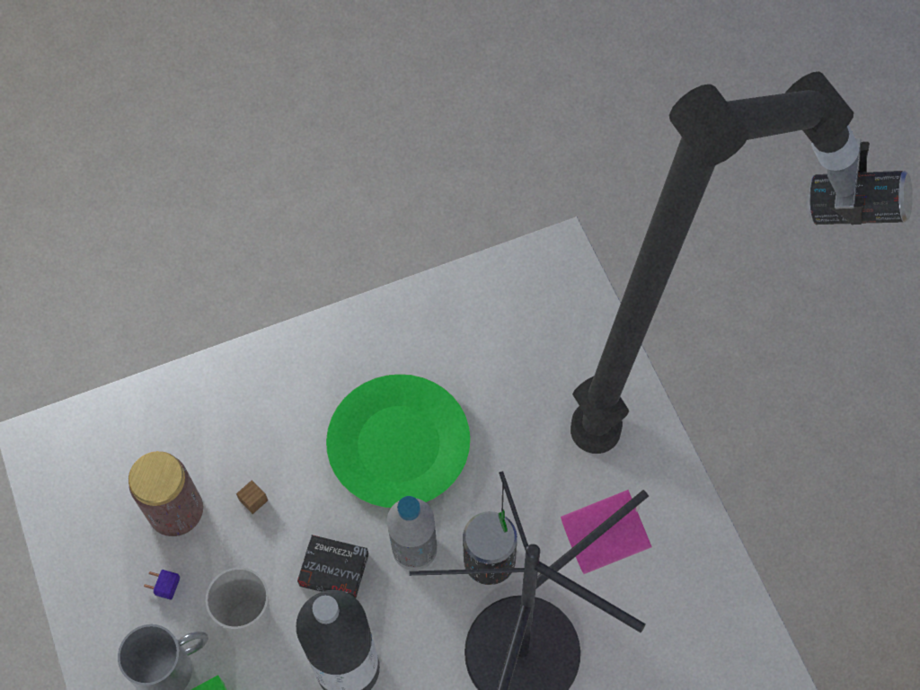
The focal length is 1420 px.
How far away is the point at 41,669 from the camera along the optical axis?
9.072 ft

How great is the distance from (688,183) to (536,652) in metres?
0.751

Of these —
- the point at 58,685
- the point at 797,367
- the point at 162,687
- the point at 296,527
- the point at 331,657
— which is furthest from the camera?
the point at 797,367

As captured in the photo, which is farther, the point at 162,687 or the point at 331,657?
the point at 162,687

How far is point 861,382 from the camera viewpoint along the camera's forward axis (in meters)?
3.005

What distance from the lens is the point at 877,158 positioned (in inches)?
127.87

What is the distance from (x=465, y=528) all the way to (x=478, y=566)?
55 mm

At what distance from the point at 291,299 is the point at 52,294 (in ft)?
1.739

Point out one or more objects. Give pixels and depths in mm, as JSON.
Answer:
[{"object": "cup", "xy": [239, 603], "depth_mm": 1985}, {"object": "plate", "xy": [398, 439], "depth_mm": 2091}]

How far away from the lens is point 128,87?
336.6cm

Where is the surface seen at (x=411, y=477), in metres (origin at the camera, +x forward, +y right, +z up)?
(2.065, -0.071, -0.193)

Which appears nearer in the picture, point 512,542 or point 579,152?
point 512,542

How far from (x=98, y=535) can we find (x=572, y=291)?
799 mm

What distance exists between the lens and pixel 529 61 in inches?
133.14

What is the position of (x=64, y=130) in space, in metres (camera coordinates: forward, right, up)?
(3.315, -0.927, 0.502)

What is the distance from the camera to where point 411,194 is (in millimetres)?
3225

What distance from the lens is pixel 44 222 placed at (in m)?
3.208

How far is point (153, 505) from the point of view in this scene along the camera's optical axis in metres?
1.919
